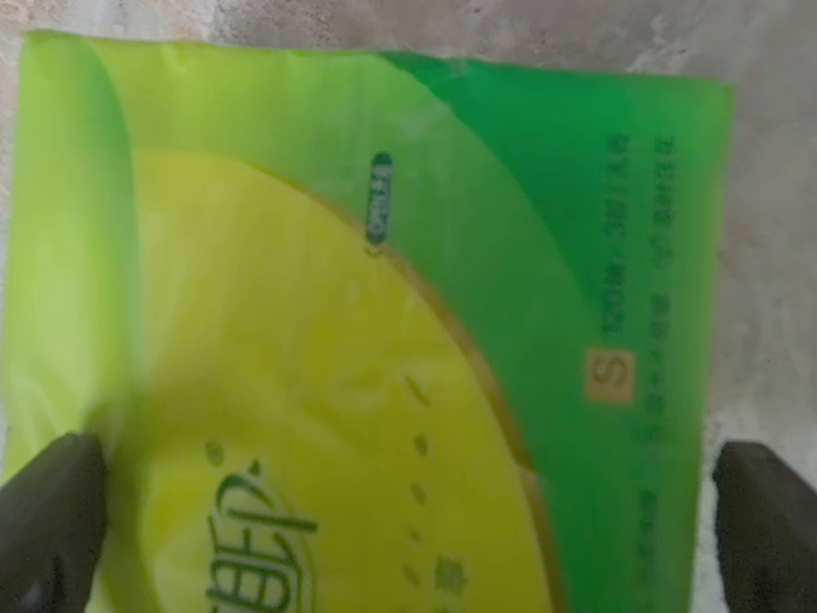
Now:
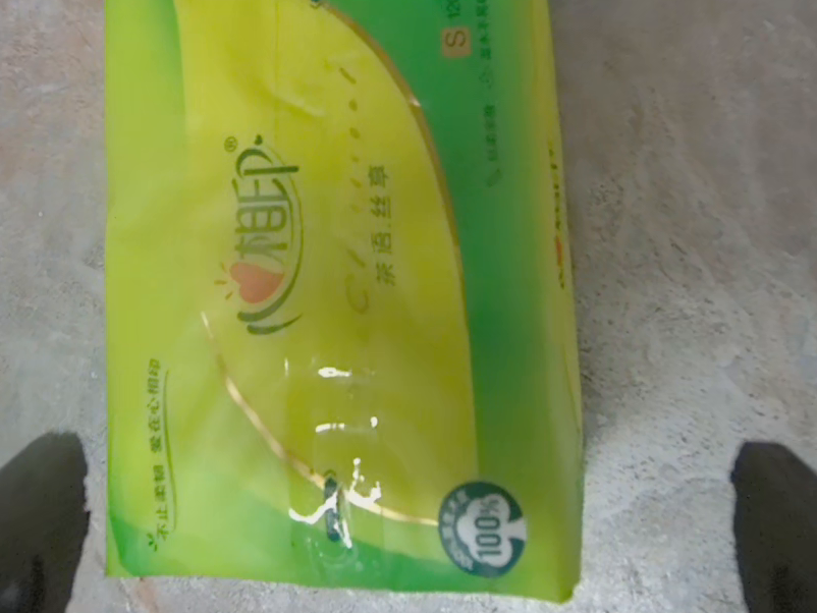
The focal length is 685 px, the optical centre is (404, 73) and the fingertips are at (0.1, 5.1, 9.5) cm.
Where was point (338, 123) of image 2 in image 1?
[393, 469]
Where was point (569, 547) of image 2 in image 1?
out of view
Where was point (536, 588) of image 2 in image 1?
out of view
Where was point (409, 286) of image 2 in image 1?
out of view
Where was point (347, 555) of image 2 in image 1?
out of view
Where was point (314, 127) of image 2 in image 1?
[351, 465]
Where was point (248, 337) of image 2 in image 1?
out of view
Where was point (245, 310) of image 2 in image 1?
out of view
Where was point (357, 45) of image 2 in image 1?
[438, 341]
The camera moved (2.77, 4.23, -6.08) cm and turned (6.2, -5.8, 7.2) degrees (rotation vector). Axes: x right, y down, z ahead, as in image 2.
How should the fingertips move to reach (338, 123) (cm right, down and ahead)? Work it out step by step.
Same point in image 1: (393, 469)
Lens distortion: small
Corrected for the turn = (393, 469) rotated by (-6.2, 5.8, -7.2) degrees = (523, 572)
Shift in y = 572 − 123 = 449 px
Pixels from centre = 572 − 73 = 499 px
Depth = (focal length × move down − pixels from centre × move ahead) ÷ shift = (685 × 4.23 − 499 × (-6.08)) ÷ 449 = (2897.55 − (-3033.92)) ÷ 449 = 5931.47 ÷ 449 = 13.2 cm
Right of the camera = (x − centre x) × depth ÷ focal length = (338 − 404) × 13.2 ÷ 685 = -1.3 cm
Down from the camera = (y − centre y) × depth ÷ focal length = (123 − 73) × 13.2 ÷ 685 = 1.0 cm
Offset = (right, down, depth) − fingertips = (-1.3, 1.0, 13.2) − (0.1, 5.1, 9.5) = (-1.4, -4.1, 3.7) cm
If I closed now, would that point be between the fingertips? no
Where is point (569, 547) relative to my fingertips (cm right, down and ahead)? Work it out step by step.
Same point in image 1: out of view, so can't triangulate
Estimated depth ≈ 12.6 cm
Right of the camera ≈ 3.1 cm
Down from the camera ≈ 8.1 cm
Offset = (right, down, depth) − fingertips = (3.1, 8.1, 12.6) − (0.1, 5.1, 9.5) = (3.0, 3.0, 3.1) cm
If I closed now, would that point be between the fingertips? no
